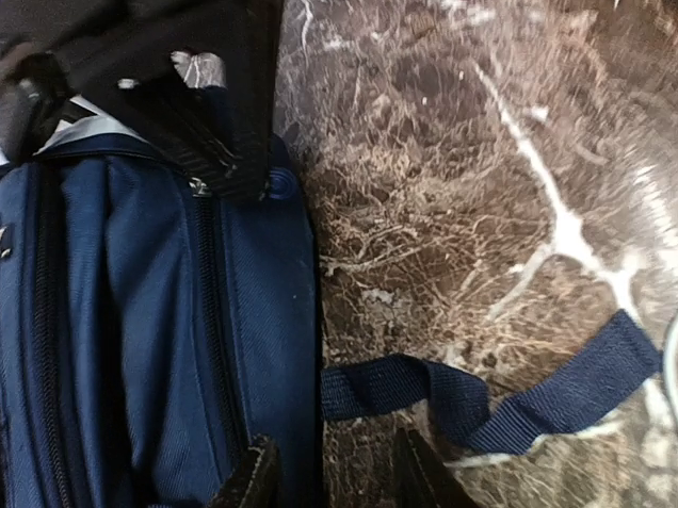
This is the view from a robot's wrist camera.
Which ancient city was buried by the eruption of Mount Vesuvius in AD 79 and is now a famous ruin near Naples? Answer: The city was Pompeii.
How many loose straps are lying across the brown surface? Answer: One
In terms of distance to the camera, which is greater: the marble tabletop at (x=445, y=190) or the student bag at (x=136, y=317)? Reply in plain English. Answer: The marble tabletop, I'd say.
Distance of the loose navy strap at (x=462, y=406) from camera < 2 in? Return a boolean. Answer: False
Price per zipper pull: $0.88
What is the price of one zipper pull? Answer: One zipper pull costs $0.88.
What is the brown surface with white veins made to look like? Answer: Marble
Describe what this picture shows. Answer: A navy blue bag with zippers lies on a brown marble-patterned surface, with a loose strap stretching out to its right.
how far is the zipper at (x=206, y=317) from the student bag at (x=136, y=317) in real life
Reply in plain English. Answer: It comes to 1.0 in.
